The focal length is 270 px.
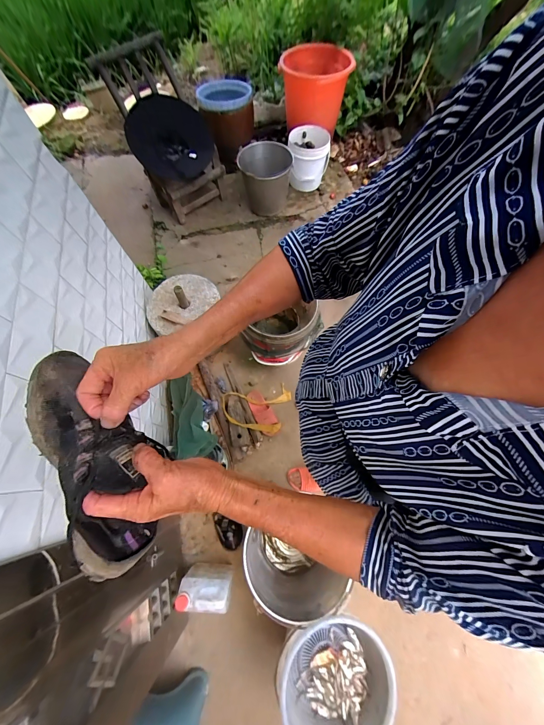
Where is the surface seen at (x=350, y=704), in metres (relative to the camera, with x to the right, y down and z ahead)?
(0.214, 0.933, 0.742)

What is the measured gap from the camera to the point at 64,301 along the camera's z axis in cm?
67.1

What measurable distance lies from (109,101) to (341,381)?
281.8cm

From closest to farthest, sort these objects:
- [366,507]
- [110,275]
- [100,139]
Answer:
[366,507], [110,275], [100,139]

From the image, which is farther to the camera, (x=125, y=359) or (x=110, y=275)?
(x=110, y=275)

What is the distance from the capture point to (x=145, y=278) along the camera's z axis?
1292 millimetres

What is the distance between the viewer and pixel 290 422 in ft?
3.888

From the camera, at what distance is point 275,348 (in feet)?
3.520

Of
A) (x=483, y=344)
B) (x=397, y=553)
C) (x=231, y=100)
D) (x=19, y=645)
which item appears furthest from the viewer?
(x=231, y=100)

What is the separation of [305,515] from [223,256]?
1549mm

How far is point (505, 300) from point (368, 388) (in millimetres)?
136

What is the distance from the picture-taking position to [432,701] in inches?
35.12

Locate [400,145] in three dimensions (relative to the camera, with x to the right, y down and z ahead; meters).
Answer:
(0.949, -1.596, 2.002)

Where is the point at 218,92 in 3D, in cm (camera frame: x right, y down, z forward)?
(-32.0, -162.0, 163.0)

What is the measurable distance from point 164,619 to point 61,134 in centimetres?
281.5

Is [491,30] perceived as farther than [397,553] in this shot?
Yes

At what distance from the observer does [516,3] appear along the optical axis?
4.945 feet

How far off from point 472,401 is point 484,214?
9.9 cm

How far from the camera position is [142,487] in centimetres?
25.2

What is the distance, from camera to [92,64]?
111.8 cm

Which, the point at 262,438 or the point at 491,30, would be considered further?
the point at 491,30

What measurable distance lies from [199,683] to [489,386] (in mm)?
1287

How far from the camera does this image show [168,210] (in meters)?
1.651
